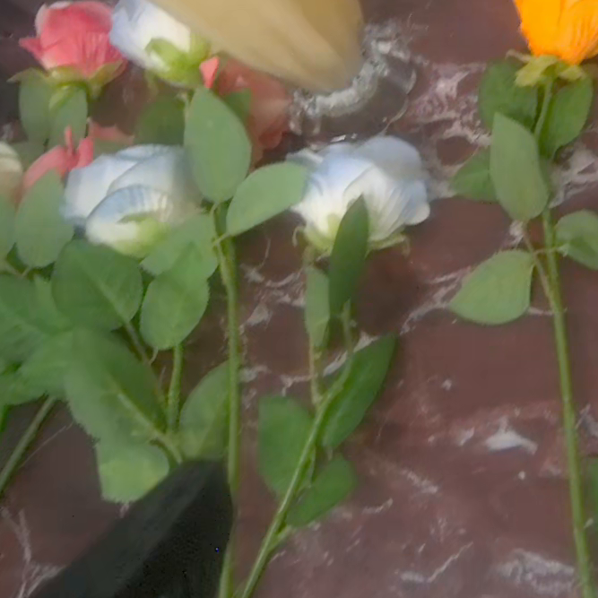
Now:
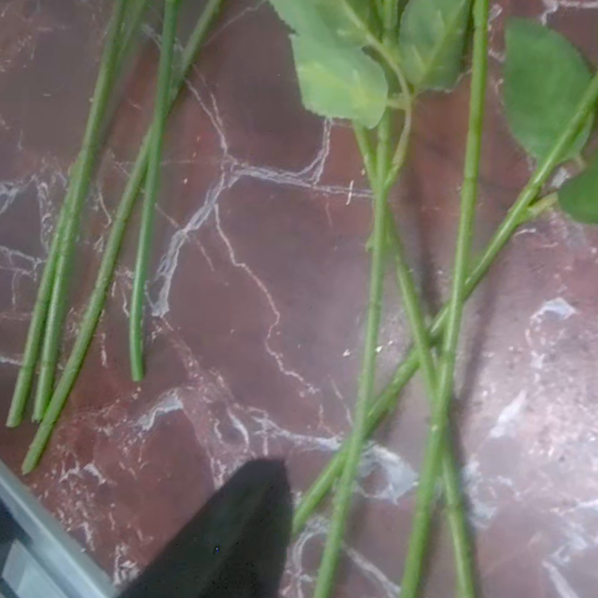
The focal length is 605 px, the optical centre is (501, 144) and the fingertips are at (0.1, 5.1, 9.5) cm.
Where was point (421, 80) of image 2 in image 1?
[196, 454]
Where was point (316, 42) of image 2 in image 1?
[115, 445]
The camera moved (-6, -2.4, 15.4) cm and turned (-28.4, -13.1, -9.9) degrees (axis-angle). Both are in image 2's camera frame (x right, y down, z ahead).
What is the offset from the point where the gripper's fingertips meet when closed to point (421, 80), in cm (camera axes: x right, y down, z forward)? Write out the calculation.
Match in image 1: (196, 454)
Lens distortion: small
Without the rotation = (196, 454) rotated by (28.4, 13.1, 9.9) degrees = (358, 85)
Disparity in x = 358 − 421 = -63 px
Pixels from centre = 358 − 501 = -143 px
Depth = (focal length × move right − pixels from centre × move ahead) ÷ disparity = (605 × (-6) − (-143) × 15.4) ÷ (-63) = (-3630 − (-2202.2)) ÷ (-63) = -1427.8 ÷ (-63) = 22.7 cm
Right of the camera ≈ -3.0 cm
Down from the camera ≈ -2.2 cm
Offset = (right, down, depth) − fingertips = (-3.0, -2.2, 22.7) − (0.1, 5.1, 9.5) = (-3.1, -7.3, 13.2) cm
Would closing now pinch that exact spot? no
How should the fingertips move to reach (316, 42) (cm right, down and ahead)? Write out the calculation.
Match in image 1: (115, 445)
Lens distortion: small, but non-square pixels can throw off triangulation
Estimated depth ≈ 20.9 cm
Right of the camera ≈ -6.4 cm
Down from the camera ≈ -3.3 cm
Offset = (right, down, depth) − fingertips = (-6.4, -3.3, 20.9) − (0.1, 5.1, 9.5) = (-6.5, -8.4, 11.4) cm
Would closing now pinch that exact spot? no
